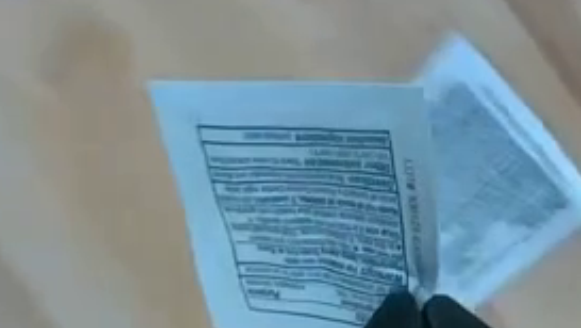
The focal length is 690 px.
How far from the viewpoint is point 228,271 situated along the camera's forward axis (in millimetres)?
142

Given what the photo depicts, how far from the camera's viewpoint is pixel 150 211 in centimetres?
20.6

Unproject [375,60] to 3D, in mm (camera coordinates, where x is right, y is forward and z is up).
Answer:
(20, 163, 24)

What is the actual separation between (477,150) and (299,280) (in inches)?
2.06

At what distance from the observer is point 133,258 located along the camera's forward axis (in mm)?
212

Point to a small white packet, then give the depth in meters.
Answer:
(309, 207), 0.124 meters

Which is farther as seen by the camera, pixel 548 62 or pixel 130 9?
pixel 130 9

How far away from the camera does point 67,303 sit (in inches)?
9.07

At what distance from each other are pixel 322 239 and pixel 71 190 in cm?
11.9

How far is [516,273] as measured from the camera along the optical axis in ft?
0.506

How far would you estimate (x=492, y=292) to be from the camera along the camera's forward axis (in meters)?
0.158

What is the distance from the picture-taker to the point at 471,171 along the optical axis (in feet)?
0.509

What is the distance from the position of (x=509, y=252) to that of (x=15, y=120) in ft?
0.513

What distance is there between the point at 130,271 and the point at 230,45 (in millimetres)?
77

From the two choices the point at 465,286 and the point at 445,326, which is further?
the point at 465,286

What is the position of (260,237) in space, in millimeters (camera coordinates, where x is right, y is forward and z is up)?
(-5, 133, -14)

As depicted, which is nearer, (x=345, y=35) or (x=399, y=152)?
(x=399, y=152)

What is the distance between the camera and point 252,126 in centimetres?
12.4
